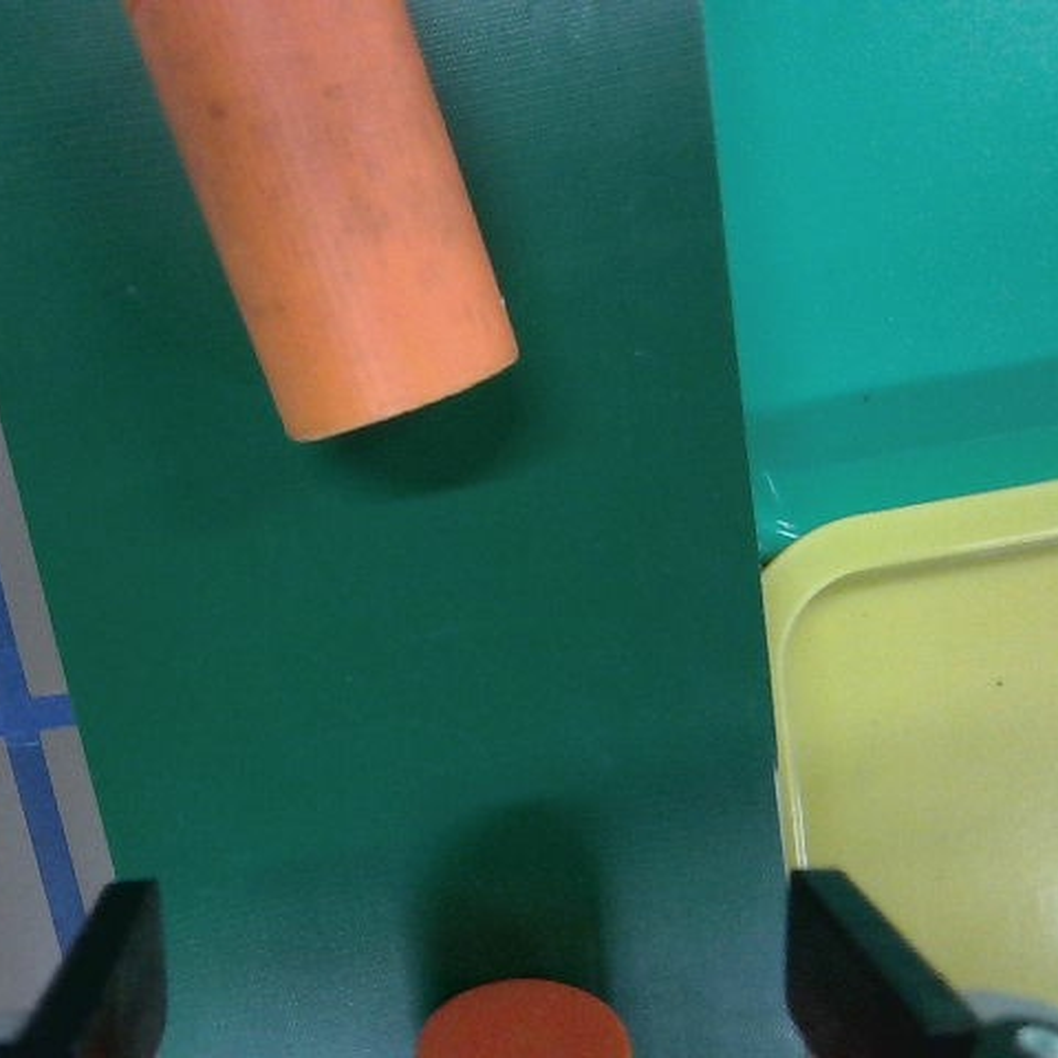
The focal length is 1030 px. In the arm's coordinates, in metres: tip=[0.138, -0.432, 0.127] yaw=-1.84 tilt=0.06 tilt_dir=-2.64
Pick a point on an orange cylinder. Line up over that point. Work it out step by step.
Orange cylinder: at (303, 111)
Going straight down, the gripper lands at: (434, 748)
Error right in the picture ≈ -0.021 m
Error up in the picture ≈ 0.122 m
Picture right, in the arm's axes = (cos(yaw), sin(yaw)) = (cos(-1.84), sin(-1.84)) = (-0.266, -0.964)
Picture up, in the arm's axes = (-sin(yaw), cos(yaw)) = (0.964, -0.266)
Move = error right × picture right + error up × picture up = -0.021 × (-0.266, -0.964) + 0.122 × (0.964, -0.266) = (0.123, -0.012) m
Target = tip + move = (0.138, -0.432) + (0.123, -0.012) = (0.261, -0.444) m
Distance to move = √(0.123² + (-0.012)²) = 0.124 m
Lined up before moving (within 0.02 m)? 0.124 ≥ 0.02, so no
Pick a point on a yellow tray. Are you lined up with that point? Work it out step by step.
Yellow tray: at (929, 627)
Going straight down, the gripper lands at: (434, 748)
Error right in the picture ≈ 0.147 m
Error up in the picture ≈ 0.004 m
Picture right, in the arm's axes = (cos(yaw), sin(yaw)) = (cos(-1.84), sin(-1.84)) = (-0.266, -0.964)
Picture up, in the arm's axes = (-sin(yaw), cos(yaw)) = (0.964, -0.266)
Move = error right × picture right + error up × picture up = 0.147 × (-0.266, -0.964) + 0.004 × (0.964, -0.266) = (-0.035, -0.143) m
Target = tip + move = (0.138, -0.432) + (-0.035, -0.143) = (0.103, -0.575) m
Distance to move = √((-0.035)² + (-0.143)²) = 0.147 m
Lined up (within 0.02 m)? 0.147 ≥ 0.02, so no
